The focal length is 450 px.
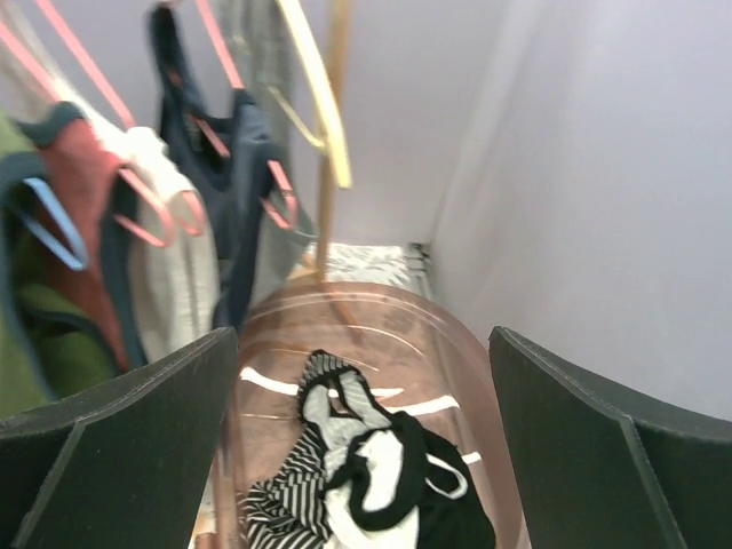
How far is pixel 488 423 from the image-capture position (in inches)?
21.81

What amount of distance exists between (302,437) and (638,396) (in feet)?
1.666

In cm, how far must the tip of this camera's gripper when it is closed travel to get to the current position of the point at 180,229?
20.4

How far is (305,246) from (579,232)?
311 mm

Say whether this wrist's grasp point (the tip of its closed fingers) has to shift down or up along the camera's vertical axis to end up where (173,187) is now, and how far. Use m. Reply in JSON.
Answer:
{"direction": "up", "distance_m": 0.078}

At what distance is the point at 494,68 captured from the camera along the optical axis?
622 millimetres

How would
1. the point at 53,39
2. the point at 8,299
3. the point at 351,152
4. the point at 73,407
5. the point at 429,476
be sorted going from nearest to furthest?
the point at 73,407 → the point at 8,299 → the point at 429,476 → the point at 53,39 → the point at 351,152

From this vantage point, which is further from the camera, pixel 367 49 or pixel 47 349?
pixel 367 49

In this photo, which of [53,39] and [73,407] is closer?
[73,407]

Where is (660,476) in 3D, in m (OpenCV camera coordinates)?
(0.042, 0.028, 0.063)

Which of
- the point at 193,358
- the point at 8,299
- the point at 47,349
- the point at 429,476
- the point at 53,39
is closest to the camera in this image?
the point at 193,358

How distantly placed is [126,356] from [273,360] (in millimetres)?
260

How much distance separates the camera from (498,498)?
51.0 centimetres

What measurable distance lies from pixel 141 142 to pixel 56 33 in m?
0.427

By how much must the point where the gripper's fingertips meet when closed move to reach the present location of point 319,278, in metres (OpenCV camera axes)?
(-0.073, -0.021, 0.567)

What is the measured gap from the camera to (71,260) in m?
0.309

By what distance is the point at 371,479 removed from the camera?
426mm

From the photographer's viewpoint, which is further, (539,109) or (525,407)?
(539,109)

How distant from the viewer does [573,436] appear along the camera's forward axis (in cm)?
8.9

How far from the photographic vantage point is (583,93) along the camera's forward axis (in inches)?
16.85

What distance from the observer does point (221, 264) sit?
1.285 feet

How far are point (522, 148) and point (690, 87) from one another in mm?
232

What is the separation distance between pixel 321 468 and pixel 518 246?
35.2cm

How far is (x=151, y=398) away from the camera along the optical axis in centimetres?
9.1

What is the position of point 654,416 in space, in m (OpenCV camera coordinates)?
(0.049, 0.023, 0.076)

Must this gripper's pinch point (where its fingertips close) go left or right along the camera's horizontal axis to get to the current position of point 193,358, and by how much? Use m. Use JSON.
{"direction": "left", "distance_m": 0.042}

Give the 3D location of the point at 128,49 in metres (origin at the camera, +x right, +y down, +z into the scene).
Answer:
(-0.315, -0.305, 0.589)
